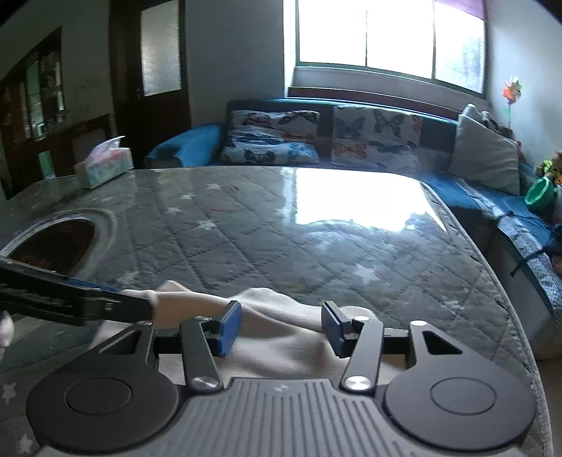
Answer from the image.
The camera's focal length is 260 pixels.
Which object has the greater depth, pixel (280, 132) or pixel (359, 224)?
1: pixel (359, 224) 2: pixel (280, 132)

2

Please report the distance between the lens and pixel (404, 319).
1: 37.4 cm 2: 19.1 cm

2

Roughly how much farther back than pixel (361, 198) is pixel (99, 191)?
1: 6.3 cm 2: 11.1 cm 3: 19.7 cm 4: 3.5 cm

1

Measure the straight-line distance from pixel (172, 133) to pixel (359, 224).
1: 234.4 cm 2: 120.2 cm 3: 457.1 cm 4: 891.5 cm

1

Pixel (172, 133): more than 100 cm from the lens or not?
1: Yes 2: No

1

How far from the camera would you say pixel (346, 62) is?
1: 58.7 cm 2: 134.8 cm 3: 204.2 cm 4: 89.0 cm

3

Pixel (99, 191) and pixel (346, 62): distance?
1: 434.2 cm 2: 84.7 cm 3: 251.8 cm 4: 146.1 cm

3

